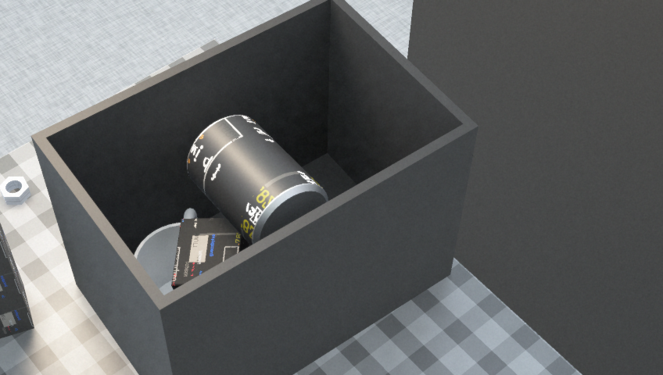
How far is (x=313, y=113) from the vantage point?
109.1 centimetres

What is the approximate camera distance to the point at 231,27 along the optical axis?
2225 mm

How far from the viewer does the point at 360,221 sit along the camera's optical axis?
880 mm

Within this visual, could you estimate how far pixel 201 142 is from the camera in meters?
0.912

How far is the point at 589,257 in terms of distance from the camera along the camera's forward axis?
59.34 inches

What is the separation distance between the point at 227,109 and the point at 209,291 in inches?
9.54

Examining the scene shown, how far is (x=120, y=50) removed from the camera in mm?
2180

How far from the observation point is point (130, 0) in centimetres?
226.9

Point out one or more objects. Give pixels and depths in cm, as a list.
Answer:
- can (251, 177): 87.5 cm

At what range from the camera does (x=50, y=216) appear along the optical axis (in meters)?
1.103

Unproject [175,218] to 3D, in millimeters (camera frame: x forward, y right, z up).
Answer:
(1066, -151, -30)

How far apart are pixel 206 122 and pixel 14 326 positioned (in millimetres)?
258

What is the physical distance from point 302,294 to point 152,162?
19.3 centimetres

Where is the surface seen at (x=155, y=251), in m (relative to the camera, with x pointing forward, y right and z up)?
(1.001, -0.160, -0.058)

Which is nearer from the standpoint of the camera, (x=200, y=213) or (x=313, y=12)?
(x=313, y=12)

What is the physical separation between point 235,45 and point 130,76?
1232 mm

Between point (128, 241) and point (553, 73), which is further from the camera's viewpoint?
point (553, 73)

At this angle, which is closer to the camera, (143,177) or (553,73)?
(143,177)
